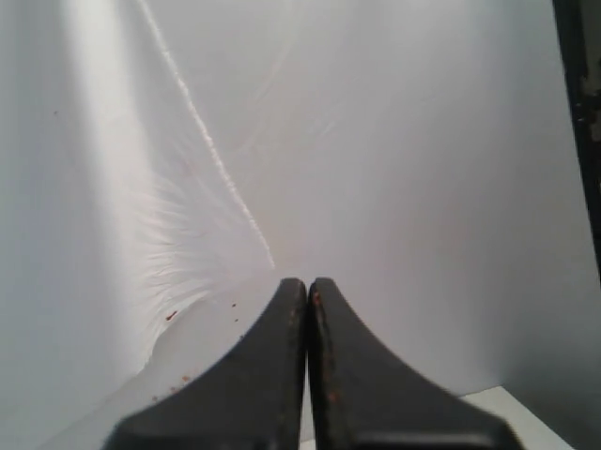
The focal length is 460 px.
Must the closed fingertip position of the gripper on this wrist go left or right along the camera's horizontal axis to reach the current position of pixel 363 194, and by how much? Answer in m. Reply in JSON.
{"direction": "right", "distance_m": 0.079}

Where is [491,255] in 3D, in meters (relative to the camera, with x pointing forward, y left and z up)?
(0.610, -0.251, -0.065)

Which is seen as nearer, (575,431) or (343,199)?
(343,199)

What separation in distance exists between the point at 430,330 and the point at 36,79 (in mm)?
560

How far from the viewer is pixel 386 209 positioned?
1.924 ft

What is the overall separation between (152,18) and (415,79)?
1.031 feet

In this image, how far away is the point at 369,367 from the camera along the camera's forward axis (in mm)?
74

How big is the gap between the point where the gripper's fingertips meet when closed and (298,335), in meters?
0.030

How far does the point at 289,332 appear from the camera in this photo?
88 mm

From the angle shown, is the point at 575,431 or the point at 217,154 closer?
the point at 217,154

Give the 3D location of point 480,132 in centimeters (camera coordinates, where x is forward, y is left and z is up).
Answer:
(58.2, -22.6, 9.2)

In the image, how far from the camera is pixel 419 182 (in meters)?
0.585

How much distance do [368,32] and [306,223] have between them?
0.793 ft

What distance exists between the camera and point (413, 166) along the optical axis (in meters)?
0.581

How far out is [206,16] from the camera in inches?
20.96

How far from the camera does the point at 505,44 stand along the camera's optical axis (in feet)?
1.862

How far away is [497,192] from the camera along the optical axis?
596mm

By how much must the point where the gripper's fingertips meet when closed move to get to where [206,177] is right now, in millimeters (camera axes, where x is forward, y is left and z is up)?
(438, 114, 68)

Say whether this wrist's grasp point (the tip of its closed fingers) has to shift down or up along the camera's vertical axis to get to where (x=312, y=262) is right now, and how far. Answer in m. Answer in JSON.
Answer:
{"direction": "down", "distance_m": 0.039}

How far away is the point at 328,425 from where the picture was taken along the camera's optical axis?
6.5cm

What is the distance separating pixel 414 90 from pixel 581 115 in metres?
0.217

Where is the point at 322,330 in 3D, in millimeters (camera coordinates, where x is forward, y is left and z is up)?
(91, -4, -24)

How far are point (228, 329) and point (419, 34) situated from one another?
43.2 cm

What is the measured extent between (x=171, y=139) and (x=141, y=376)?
295mm

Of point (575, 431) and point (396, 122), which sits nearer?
point (396, 122)
